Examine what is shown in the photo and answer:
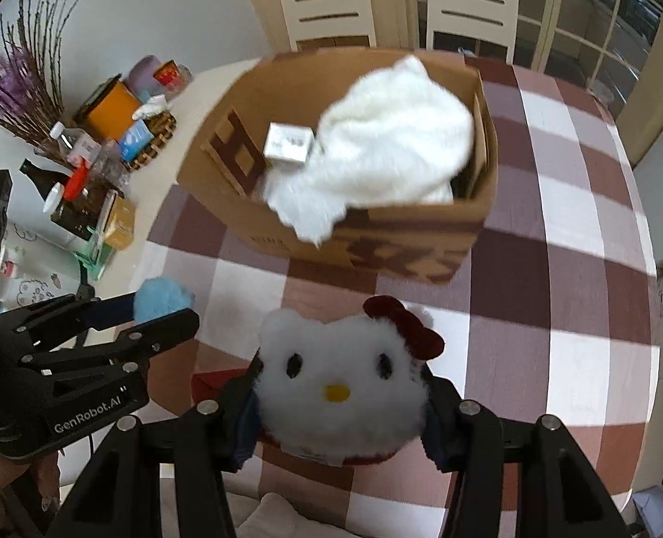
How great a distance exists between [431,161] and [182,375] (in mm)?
333

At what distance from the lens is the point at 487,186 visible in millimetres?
147

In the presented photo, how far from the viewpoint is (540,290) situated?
0.253 m

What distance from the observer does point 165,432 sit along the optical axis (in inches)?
2.58

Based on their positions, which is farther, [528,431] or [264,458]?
[264,458]

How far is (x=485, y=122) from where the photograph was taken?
0.523ft

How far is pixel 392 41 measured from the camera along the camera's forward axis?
940 millimetres

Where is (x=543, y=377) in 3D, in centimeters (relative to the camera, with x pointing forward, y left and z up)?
(22.1, -21.6, -11.2)

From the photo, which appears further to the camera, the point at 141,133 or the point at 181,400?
the point at 141,133

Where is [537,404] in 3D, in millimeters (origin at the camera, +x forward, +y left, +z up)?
(213, -207, -137)

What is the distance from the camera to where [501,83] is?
0.366 meters

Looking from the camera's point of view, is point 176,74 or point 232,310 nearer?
point 232,310

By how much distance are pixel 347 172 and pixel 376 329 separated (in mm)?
90

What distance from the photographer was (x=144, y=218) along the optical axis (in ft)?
1.358

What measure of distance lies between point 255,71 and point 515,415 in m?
0.426

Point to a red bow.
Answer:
(424,340)

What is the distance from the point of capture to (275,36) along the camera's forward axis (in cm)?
100.4

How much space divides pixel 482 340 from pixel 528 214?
0.165 meters
